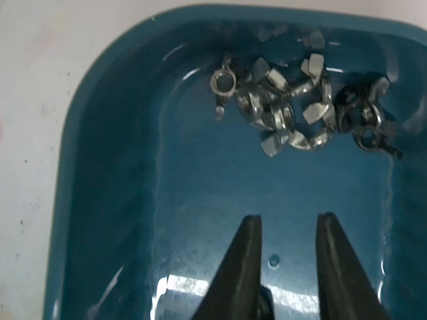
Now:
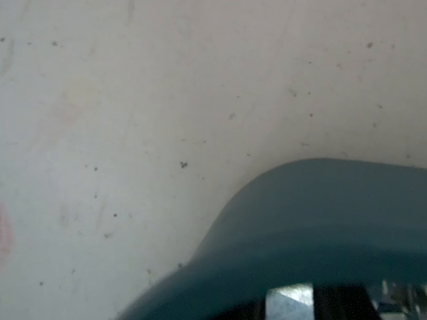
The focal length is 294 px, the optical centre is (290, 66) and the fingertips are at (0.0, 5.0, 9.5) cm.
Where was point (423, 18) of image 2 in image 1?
out of view
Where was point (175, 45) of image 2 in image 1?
out of view
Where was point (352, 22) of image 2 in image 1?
out of view
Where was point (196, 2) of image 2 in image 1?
out of view
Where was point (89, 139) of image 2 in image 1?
[63, 54]
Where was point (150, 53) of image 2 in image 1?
out of view
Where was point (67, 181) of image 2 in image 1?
[46, 84]
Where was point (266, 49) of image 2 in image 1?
out of view
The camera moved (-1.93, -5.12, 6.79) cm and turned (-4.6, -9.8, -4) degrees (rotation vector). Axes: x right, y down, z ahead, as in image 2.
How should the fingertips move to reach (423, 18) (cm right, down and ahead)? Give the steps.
In image 1: out of view, so can't triangulate
Depth ≈ 10.0 cm
Right of the camera = (x - centre x) * depth / focal length = (423 - 290) * 10.0 / 294 = 4.5 cm
Down from the camera = (y - centre y) * depth / focal length = (18 - 66) * 10.0 / 294 = -1.6 cm
Offset = (right, down, depth) - fingertips = (4.5, -1.6, 10.0) - (0.0, 5.0, 9.5) = (4.5, -6.6, 0.5) cm
Between the fingers? no
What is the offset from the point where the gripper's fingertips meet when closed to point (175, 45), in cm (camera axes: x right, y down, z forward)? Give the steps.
In image 1: out of view, so can't triangulate
Depth ≈ 10.2 cm
Right of the camera = (x - centre x) * depth / focal length = (175 - 290) * 10.2 / 294 = -4.0 cm
Down from the camera = (y - centre y) * depth / focal length = (45 - 66) * 10.2 / 294 = -0.7 cm
Offset = (right, down, depth) - fingertips = (-4.0, -0.7, 10.2) - (0.0, 5.0, 9.5) = (-4.0, -5.7, 0.7) cm
Between the fingers? no
